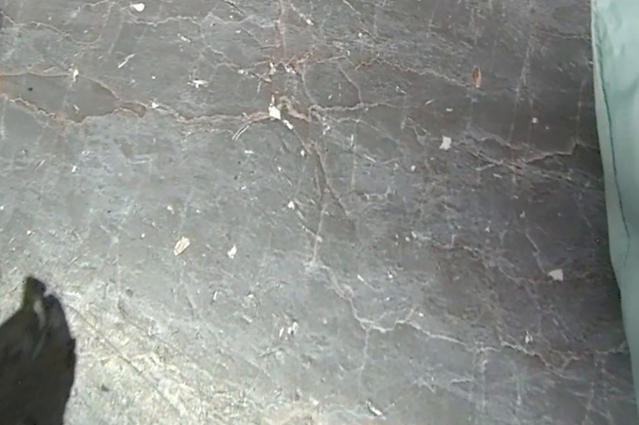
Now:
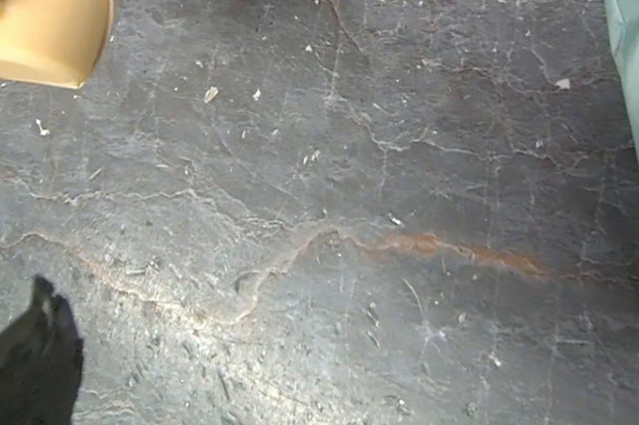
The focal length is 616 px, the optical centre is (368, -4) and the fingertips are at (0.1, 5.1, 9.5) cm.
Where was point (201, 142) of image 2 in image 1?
[167, 299]
